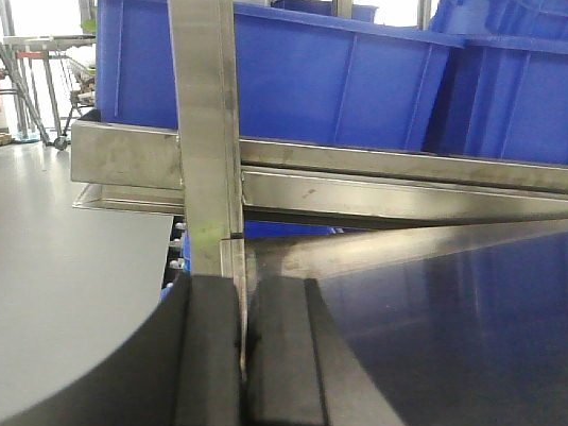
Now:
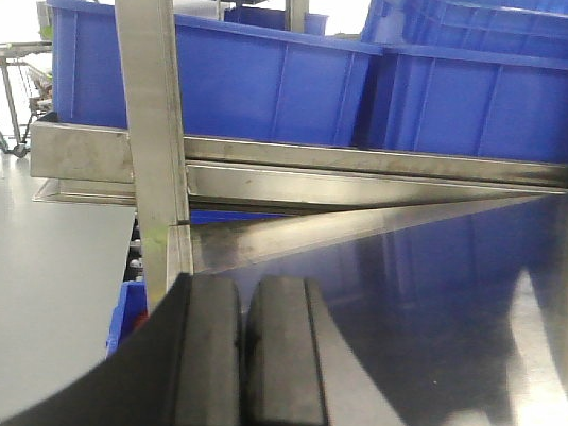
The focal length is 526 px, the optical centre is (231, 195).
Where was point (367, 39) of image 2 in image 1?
[440, 30]
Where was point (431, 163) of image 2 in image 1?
[521, 172]
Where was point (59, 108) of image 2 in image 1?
[103, 106]
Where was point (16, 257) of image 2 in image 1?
[55, 252]
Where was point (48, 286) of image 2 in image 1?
[86, 283]
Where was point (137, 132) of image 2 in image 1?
[188, 133]
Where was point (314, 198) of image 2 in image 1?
[386, 211]
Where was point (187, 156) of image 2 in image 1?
[242, 161]
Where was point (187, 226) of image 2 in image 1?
[241, 241]
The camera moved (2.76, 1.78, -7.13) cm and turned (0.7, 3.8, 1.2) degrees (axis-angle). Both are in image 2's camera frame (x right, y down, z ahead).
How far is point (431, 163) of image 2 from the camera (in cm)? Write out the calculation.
In image 1: (521, 172)
Lens distortion: small
Corrected for the turn = (521, 172) rotated by (-0.7, -3.8, -1.2) degrees = (476, 174)
Parallax in x = 476 − 431 = 45 px
Pixels from centre = 476 − 231 = 245 px
Depth = (focal length × move right − pixels from centre × move ahead) / parallax = (526 × 2.76 − 245 × (-7.13)) / 45 = (1451.76 − (-1746.85)) / 45 = 3198.61 / 45 = 71.1 cm
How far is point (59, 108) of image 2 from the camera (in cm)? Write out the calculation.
In image 1: (103, 106)
Lens distortion: small
Corrected for the turn = (103, 106) rotated by (-0.7, -3.8, -1.2) degrees = (64, 114)
Parallax in y = 114 − 108 = 6 px, too small to triangulate
Depth by eye ≈ 71.2 cm
